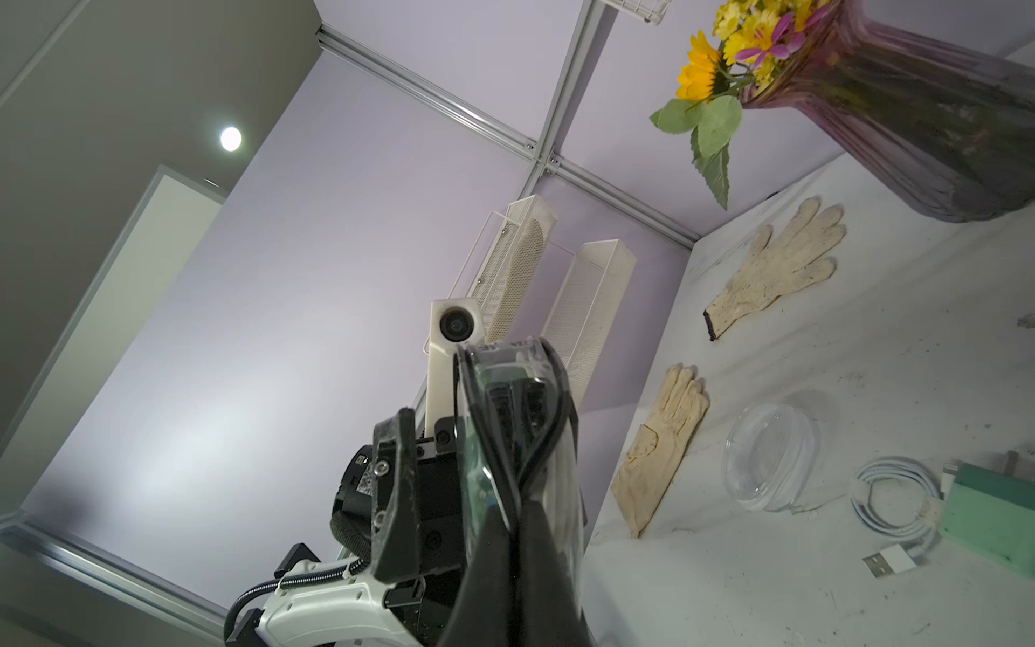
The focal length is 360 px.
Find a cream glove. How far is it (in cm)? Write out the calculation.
Pixel: (648, 468)
Endpoints: (624, 516), (692, 379)
Size in pixels = √((692 - 624)² + (516 - 379)²) = 153 px
Real size ≈ 23.5 cm
Distance = focal length · real size / size in pixels = 360 · 23.5 / 153 = 55.3 cm
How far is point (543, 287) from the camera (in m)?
0.790
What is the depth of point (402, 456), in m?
0.136
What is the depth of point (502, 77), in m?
0.698
